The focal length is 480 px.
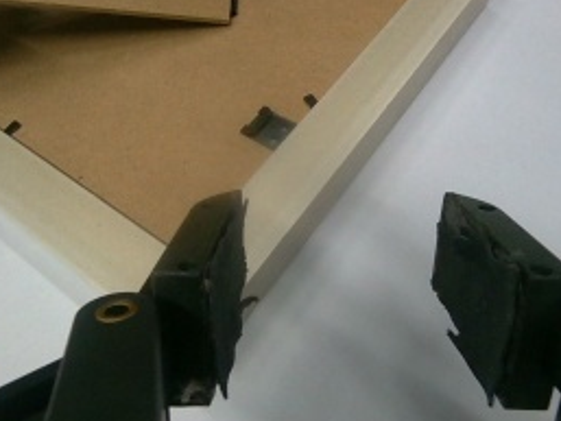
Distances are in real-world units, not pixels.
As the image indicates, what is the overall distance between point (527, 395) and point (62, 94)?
0.637ft

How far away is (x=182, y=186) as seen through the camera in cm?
16.6

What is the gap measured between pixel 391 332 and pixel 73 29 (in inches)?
7.52

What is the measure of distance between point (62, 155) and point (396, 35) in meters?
0.137

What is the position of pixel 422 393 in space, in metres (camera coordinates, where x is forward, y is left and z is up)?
(0.135, -0.041, -0.053)

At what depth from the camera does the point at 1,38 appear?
22.2 centimetres

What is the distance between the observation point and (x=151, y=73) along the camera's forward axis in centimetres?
19.7

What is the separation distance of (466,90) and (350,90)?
5.3 cm

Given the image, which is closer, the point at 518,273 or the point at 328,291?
the point at 518,273

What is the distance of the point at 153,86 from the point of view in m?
0.193

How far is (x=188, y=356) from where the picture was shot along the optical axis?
0.074 meters

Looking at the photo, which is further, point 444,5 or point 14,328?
point 444,5

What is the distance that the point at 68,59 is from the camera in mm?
208

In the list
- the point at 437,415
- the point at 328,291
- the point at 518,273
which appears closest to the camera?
the point at 518,273

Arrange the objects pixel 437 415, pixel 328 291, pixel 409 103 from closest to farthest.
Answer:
pixel 437 415 → pixel 328 291 → pixel 409 103

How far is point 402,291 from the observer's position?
152 millimetres

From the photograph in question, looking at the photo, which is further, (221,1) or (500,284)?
(221,1)

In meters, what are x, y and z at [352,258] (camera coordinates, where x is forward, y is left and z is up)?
(0.160, -0.024, -0.016)

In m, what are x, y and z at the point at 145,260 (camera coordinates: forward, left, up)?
(0.139, 0.039, -0.015)

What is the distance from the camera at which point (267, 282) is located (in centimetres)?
15.4

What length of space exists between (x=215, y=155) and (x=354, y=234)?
0.057m

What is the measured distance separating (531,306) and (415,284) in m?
0.084

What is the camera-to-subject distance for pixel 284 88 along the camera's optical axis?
18.5 centimetres
